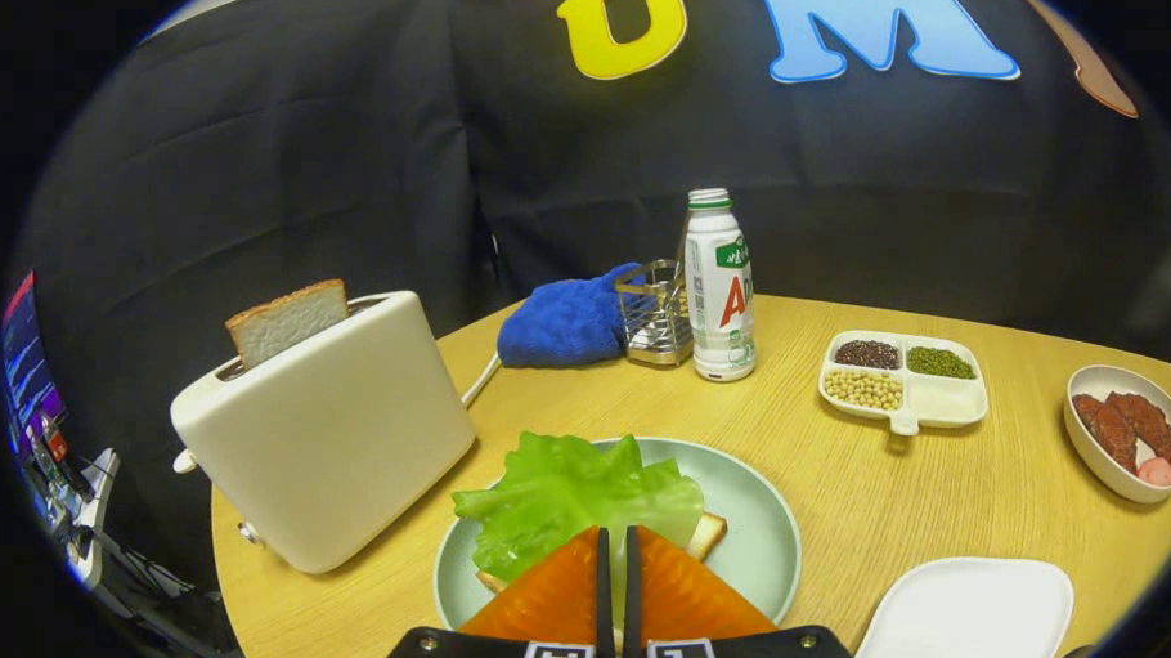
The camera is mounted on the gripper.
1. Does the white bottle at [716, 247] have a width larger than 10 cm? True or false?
false
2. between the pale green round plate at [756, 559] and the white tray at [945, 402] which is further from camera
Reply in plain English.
The white tray lies farther out.
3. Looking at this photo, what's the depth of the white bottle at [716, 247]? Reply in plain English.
About 35.0 cm from the camera.
